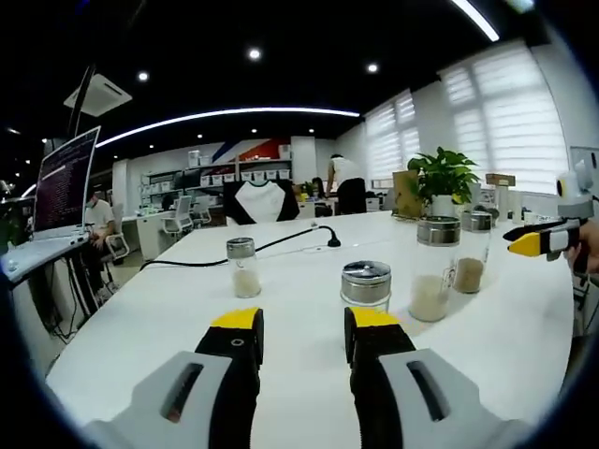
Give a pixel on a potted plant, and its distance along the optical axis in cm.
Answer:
(445, 178), 70.6 cm

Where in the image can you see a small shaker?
[242,267]

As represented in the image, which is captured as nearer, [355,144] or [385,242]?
[385,242]

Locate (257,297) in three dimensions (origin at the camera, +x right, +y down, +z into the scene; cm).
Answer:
(-7.5, 11.7, 28.3)

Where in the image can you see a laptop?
[60,187]

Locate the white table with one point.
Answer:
(525,338)

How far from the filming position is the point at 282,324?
21.7cm

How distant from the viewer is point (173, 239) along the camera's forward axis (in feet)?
9.03

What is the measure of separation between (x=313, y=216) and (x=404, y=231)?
2.27m

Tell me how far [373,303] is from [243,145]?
543.3 cm

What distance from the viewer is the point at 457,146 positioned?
1.85 meters

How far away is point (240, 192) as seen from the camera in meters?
1.11

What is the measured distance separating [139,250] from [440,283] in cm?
446.3

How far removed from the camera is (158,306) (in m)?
0.23

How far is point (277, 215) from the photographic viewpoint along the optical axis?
46.13 inches

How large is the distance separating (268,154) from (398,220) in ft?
15.42

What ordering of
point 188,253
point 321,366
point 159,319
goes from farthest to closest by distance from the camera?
point 188,253, point 159,319, point 321,366

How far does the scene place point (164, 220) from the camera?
8.604 feet

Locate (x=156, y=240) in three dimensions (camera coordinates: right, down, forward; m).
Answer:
(-2.394, 0.300, 2.478)

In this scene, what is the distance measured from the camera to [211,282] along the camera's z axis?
1.103 ft

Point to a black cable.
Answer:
[293, 236]

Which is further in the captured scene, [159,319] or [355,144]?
[355,144]

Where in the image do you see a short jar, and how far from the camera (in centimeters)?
(365, 284), 14.3 centimeters
